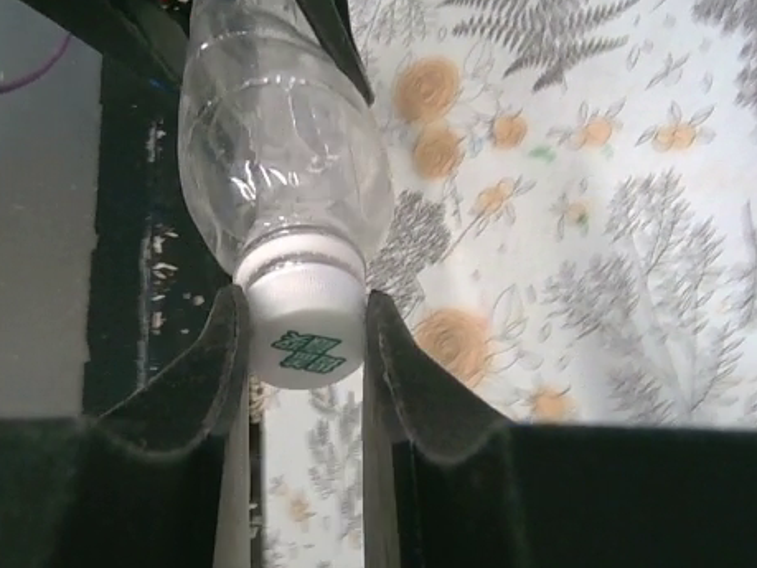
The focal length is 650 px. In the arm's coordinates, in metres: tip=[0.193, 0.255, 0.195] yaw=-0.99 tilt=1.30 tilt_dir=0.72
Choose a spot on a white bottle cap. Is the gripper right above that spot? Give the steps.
White bottle cap: at (305, 322)
Where the gripper would land: (316, 307)
Offset right in the image ≈ 0.003 m
Offset up in the image ≈ -0.007 m
Image right, in the arm's axes = (cos(yaw), sin(yaw)) = (cos(-0.99), sin(-0.99)) = (0.549, -0.836)
Image up, in the arm's axes = (-sin(yaw), cos(yaw)) = (0.836, 0.549)
Move = offset right * image right + offset up * image up = 0.003 * (0.549, -0.836) + (-0.007) * (0.836, 0.549) = (-0.004, -0.006) m
New position = tip + move = (0.193, 0.255) + (-0.004, -0.006) = (0.189, 0.249) m
Length of the move = sqrt((-0.004)^2 + (-0.006)^2) = 0.007 m
Lined up (within 0.02 m)? 0.007 < 0.02, so yes
